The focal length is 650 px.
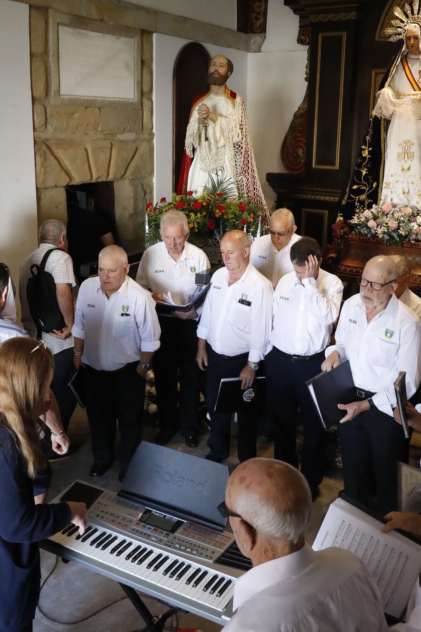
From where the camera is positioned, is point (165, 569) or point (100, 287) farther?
point (100, 287)

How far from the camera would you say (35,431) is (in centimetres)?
240

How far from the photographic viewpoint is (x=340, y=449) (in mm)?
4784

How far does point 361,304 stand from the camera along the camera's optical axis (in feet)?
12.8

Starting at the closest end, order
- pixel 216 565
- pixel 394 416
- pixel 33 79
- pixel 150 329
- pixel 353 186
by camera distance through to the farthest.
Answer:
1. pixel 216 565
2. pixel 394 416
3. pixel 150 329
4. pixel 33 79
5. pixel 353 186

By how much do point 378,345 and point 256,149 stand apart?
703 cm

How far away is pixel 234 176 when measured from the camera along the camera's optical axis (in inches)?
272

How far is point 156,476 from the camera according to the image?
2911 millimetres

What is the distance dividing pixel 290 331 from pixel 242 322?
0.40 metres

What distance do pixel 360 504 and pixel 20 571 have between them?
1.27 metres

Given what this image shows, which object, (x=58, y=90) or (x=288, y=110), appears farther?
(x=288, y=110)

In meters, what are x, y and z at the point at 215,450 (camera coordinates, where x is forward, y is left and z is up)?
(4.98, -0.04, -1.01)

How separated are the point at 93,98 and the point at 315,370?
14.3 ft

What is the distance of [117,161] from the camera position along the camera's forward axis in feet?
25.4

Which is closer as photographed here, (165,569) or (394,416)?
(165,569)

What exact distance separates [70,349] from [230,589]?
265 cm

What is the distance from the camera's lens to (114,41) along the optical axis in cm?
732

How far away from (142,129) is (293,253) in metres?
4.44

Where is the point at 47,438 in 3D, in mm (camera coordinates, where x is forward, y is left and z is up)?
(4818, 1170, -878)

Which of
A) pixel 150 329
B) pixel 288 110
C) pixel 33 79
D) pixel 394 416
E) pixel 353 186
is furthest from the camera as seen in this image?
pixel 288 110

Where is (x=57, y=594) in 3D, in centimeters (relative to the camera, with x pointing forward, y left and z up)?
(375, 84, -153)

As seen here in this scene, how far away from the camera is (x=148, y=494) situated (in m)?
2.92

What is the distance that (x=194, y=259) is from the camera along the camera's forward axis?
17.2ft
